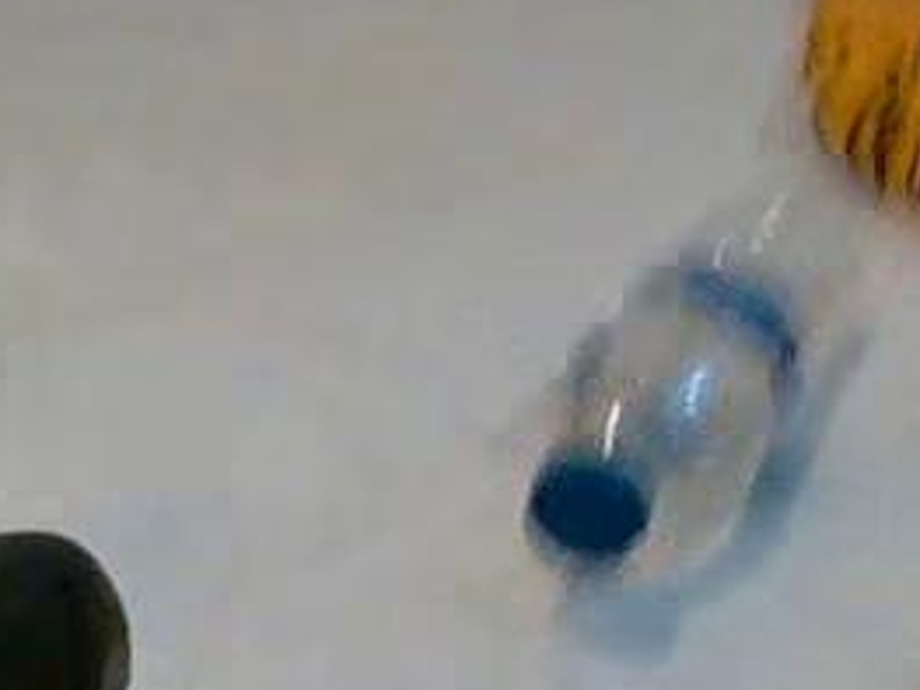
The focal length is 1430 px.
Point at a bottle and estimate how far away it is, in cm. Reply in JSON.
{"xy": [701, 397], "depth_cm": 40.0}
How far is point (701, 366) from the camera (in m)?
0.404
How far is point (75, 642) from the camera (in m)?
0.092
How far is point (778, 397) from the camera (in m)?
0.428
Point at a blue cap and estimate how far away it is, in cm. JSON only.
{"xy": [589, 502], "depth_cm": 35.7}
